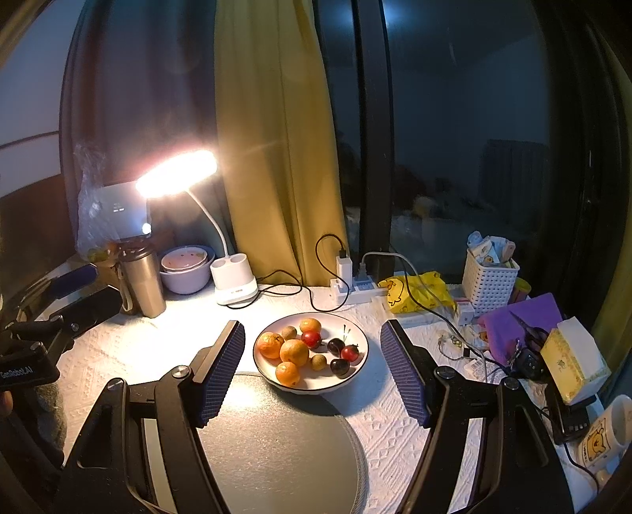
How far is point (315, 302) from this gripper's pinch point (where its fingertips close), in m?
0.398

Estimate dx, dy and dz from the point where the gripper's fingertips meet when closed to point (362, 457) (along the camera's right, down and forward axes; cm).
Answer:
(5.7, 19.4, 7.9)

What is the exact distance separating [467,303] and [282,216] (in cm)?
41.9

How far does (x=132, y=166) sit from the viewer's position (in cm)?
48.7

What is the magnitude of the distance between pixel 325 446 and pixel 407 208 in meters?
0.521

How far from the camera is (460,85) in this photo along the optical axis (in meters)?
0.402

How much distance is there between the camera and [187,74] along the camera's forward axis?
1.271 feet

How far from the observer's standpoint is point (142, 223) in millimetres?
522

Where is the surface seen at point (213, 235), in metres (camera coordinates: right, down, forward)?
(-0.229, -0.053, 0.530)

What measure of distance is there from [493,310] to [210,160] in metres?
0.567

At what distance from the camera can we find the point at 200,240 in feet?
2.033

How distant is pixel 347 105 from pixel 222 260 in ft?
1.494

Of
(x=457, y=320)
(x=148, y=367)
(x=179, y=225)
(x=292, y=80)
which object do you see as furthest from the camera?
(x=179, y=225)

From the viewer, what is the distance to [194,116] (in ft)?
1.444

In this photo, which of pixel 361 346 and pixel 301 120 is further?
pixel 301 120

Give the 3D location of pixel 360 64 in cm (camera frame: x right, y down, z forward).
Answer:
(10.5, -42.5, 40.2)

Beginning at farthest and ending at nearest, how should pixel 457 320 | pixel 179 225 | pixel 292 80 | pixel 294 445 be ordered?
1. pixel 179 225
2. pixel 457 320
3. pixel 292 80
4. pixel 294 445

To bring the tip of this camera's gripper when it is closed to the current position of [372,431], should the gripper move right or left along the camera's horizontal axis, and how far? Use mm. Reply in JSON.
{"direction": "right", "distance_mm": 73}

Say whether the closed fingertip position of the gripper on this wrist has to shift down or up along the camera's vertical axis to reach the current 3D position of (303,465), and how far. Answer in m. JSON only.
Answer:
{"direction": "down", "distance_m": 0.200}

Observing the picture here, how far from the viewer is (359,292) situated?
50.0cm

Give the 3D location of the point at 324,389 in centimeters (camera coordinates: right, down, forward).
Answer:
(1.5, 16.7, 27.9)

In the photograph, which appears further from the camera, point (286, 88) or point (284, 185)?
point (284, 185)

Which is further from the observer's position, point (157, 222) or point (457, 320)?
point (157, 222)

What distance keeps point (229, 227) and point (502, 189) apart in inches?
29.83

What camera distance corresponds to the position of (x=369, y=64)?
1.302 feet

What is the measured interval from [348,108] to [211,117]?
302 mm

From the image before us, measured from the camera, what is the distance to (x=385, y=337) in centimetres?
11.1
